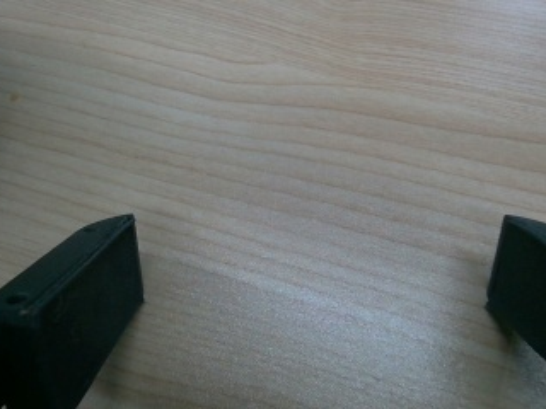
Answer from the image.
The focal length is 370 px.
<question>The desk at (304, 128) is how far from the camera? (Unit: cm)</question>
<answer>12.8 cm</answer>
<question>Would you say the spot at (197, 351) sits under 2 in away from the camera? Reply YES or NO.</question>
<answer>NO</answer>
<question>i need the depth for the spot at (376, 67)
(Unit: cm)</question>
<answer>13.9 cm</answer>
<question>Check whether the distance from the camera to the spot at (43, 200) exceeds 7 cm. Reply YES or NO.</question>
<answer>YES</answer>
